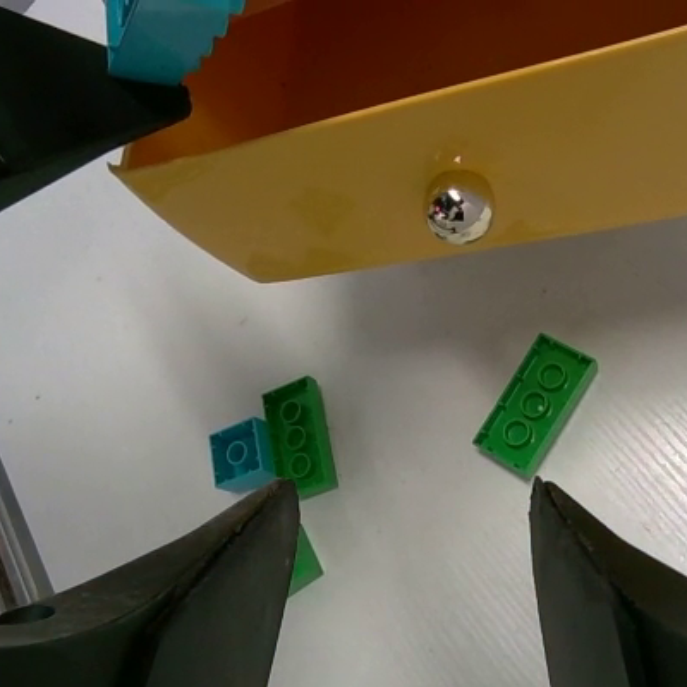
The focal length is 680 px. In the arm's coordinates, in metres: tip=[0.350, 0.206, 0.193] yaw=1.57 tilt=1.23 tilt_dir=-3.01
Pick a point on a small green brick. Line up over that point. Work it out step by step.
Small green brick: pixel (553, 376)
Spot straight below the gripper: (566, 573)
Gap right in the picture ≈ 0.001 m
Gap up in the picture ≈ 0.092 m
Picture right, in the arm's axes = (cos(yaw), sin(yaw)) = (cos(1.57), sin(1.57)) = (0.001, 1.000)
Picture up, in the arm's axes = (-sin(yaw), cos(yaw)) = (-1.000, 0.001)
Move = gap right · picture right + gap up · picture up = 0.001 · (0.001, 1.000) + 0.092 · (-1.000, 0.001) = (-0.092, 0.001) m
Target = tip + move = (0.350, 0.206) + (-0.092, 0.001) = (0.258, 0.207) m
Distance to move = √((-0.092)² + 0.001²) = 0.092 m
Lined up already (within 0.02 m)? 0.092 ≥ 0.02, so no
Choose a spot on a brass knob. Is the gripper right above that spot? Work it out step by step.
Brass knob: pixel (459, 201)
Spot straight below the gripper: (566, 573)
Gap right in the picture ≈ 0.001 m
Gap up in the picture ≈ 0.098 m
Picture right, in the arm's axes = (cos(yaw), sin(yaw)) = (cos(1.57), sin(1.57)) = (0.001, 1.000)
Picture up, in the arm's axes = (-sin(yaw), cos(yaw)) = (-1.000, 0.001)
Move = gap right · picture right + gap up · picture up = 0.001 · (0.001, 1.000) + 0.098 · (-1.000, 0.001) = (-0.098, 0.001) m
Target = tip + move = (0.350, 0.206) + (-0.098, 0.001) = (0.252, 0.207) m
Distance to move = √((-0.098)² + 0.001²) = 0.098 m
Lined up (within 0.02 m)? 0.098 ≥ 0.02, so no
